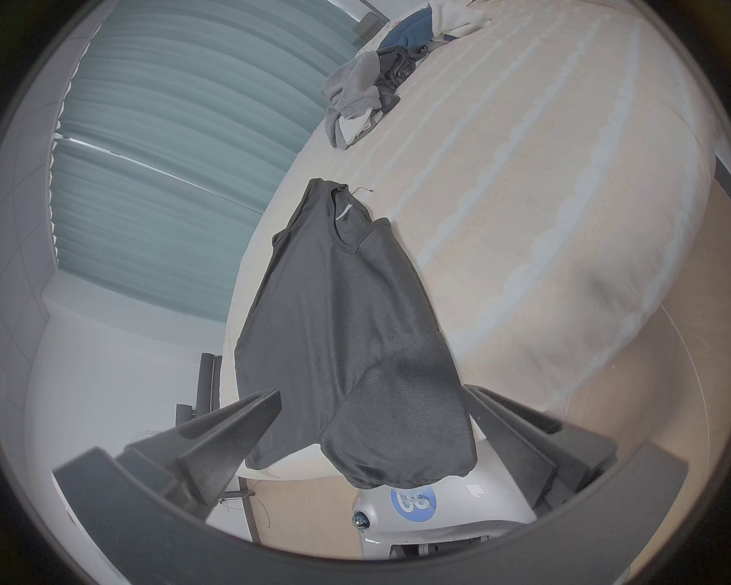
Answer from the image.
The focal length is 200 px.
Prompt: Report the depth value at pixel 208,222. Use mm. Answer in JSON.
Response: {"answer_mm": 1414}

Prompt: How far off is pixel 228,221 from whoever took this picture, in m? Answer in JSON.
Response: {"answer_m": 1.476}

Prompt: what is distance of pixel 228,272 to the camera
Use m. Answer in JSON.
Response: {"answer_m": 1.884}

